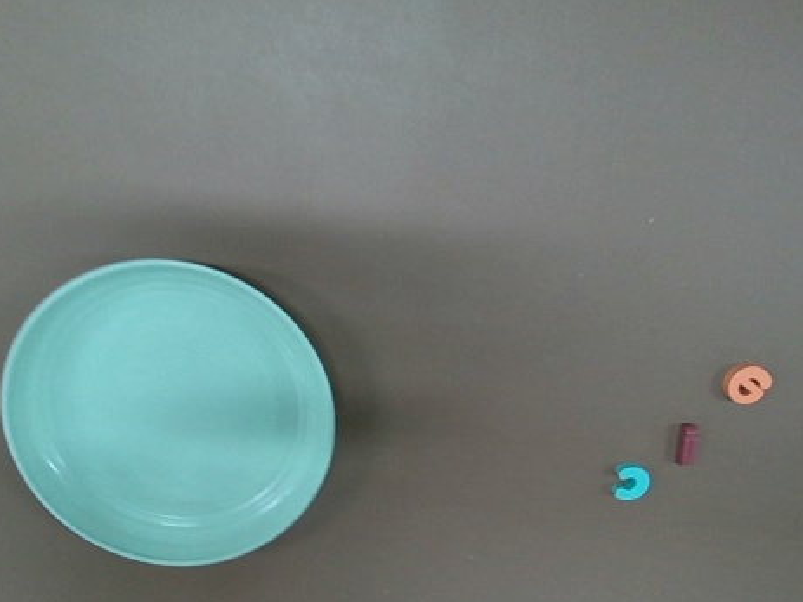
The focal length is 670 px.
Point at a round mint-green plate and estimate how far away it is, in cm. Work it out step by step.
Location: (169, 417)
Edge pixels: (2, 412), (333, 412)
Size in pixels = 333 - 2 = 331 px
Real size ≈ 19.6 cm
Distance from the camera = focal length * real size / size in pixels = 670 * 19.6 / 331 = 39.7 cm
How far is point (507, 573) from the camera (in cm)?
46.8
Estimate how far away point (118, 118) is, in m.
0.36
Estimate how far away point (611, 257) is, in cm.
39.4
